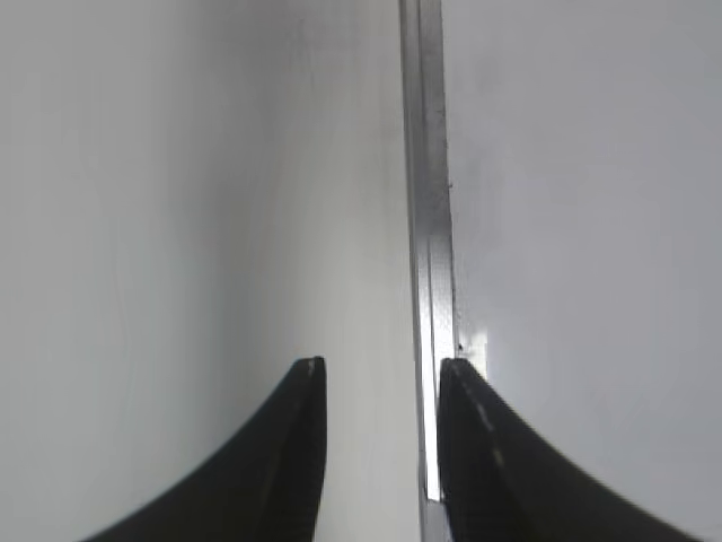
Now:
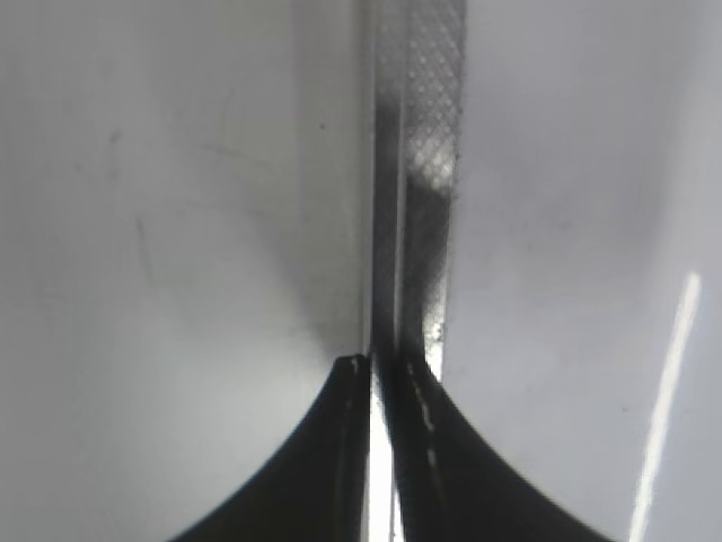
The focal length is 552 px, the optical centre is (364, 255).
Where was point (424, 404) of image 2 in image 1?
on the gripper
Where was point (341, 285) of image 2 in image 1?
[426, 108]
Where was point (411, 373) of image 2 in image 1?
on the gripper
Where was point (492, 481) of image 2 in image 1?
on the gripper
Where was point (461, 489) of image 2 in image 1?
on the gripper
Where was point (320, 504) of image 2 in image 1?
on the gripper
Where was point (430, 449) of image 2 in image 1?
on the gripper
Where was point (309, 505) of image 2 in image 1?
on the gripper
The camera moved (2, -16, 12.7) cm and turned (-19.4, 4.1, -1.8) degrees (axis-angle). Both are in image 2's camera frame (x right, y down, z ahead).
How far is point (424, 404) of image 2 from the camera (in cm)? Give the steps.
Match in image 1: it moves with the camera, so can't triangulate
Estimated depth ≈ 9.4 cm
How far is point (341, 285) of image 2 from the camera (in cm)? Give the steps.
Match in image 1: (426, 108)
Lens distortion: small
Without the rotation = (426, 108) rotated by (19.4, -4.1, 1.8) degrees = (402, -118)
Disparity in y = -118 - 285 = -403 px
Pixels from centre = -118 - 255 = -373 px
Depth = (focal length · move down - pixels from centre · move ahead) / disparity = (552 · (-16) - (-373) · 12.7) / (-403) = (-8832 - (-4737.1)) / (-403) = -4094.9 / (-403) = 10.2 cm
